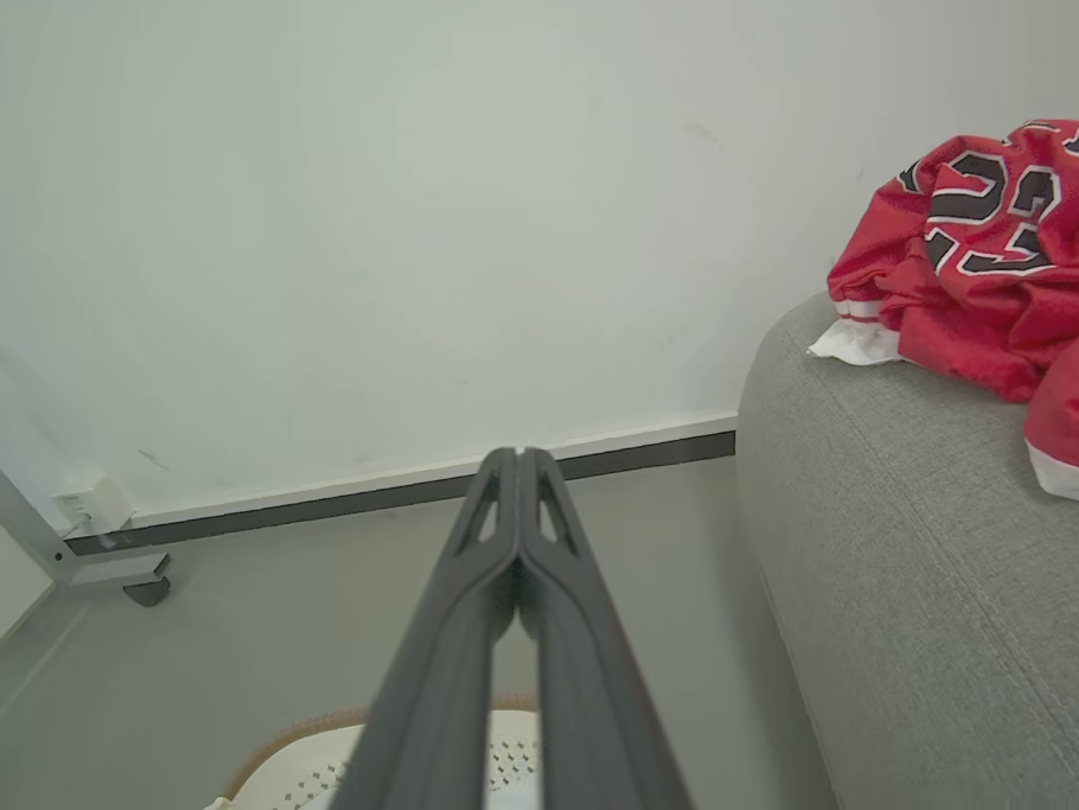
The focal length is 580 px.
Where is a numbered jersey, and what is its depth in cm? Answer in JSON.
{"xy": [1009, 230], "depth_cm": 29.1}
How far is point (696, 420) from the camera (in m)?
0.811
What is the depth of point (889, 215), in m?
0.337
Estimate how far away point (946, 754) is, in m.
0.224
